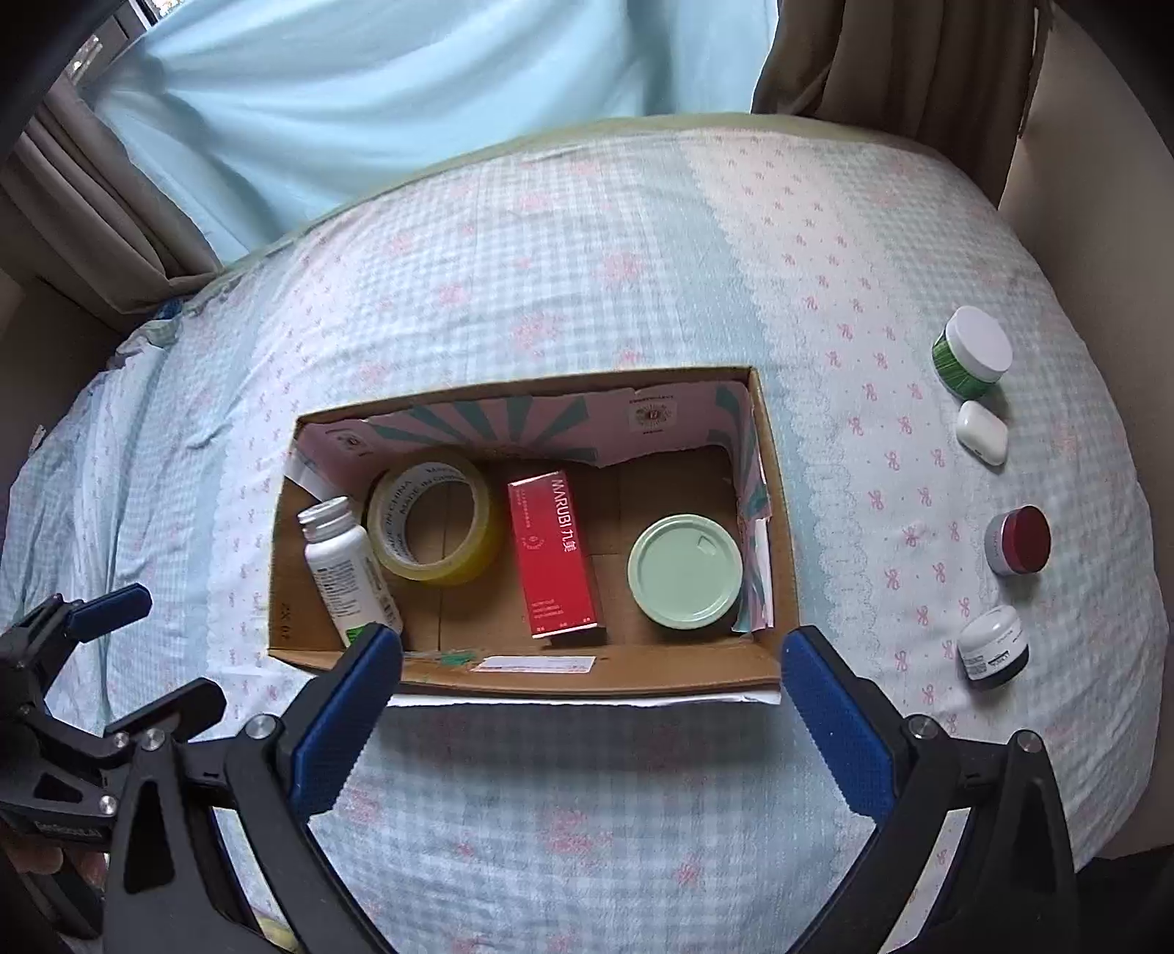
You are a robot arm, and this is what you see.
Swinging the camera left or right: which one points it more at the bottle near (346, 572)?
Left

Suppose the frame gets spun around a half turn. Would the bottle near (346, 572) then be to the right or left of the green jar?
Right

